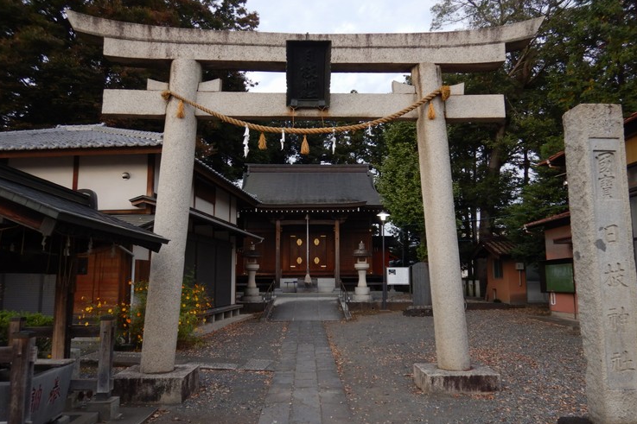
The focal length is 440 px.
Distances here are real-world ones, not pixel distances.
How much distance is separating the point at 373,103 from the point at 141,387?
16.6ft

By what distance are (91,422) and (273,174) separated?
2487 cm

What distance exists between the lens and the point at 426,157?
6459 mm

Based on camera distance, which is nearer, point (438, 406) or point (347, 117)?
point (438, 406)

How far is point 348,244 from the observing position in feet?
80.6

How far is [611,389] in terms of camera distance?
12.1ft

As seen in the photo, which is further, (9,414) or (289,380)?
(289,380)

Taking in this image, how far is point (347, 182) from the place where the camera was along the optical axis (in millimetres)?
27796

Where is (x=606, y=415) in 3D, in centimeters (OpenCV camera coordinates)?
(243, 172, 365)

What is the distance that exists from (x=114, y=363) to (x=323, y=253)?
17.6 metres

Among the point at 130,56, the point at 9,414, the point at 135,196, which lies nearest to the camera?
the point at 9,414

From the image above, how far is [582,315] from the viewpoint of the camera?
4.02m

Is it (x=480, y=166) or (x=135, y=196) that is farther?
(x=480, y=166)

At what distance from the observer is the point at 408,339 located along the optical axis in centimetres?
1077

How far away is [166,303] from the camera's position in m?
5.87

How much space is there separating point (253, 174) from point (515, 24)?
2344 cm

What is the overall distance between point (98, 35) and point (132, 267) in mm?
6283

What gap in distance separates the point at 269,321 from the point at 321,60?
10801 millimetres

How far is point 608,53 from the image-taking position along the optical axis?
519 inches

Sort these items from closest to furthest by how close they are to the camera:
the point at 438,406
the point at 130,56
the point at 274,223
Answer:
the point at 438,406
the point at 130,56
the point at 274,223

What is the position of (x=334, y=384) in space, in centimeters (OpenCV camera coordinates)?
(24, 264, 667)

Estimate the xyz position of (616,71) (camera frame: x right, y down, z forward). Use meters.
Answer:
(8.90, -4.21, 12.85)

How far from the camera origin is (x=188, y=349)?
9.42 meters
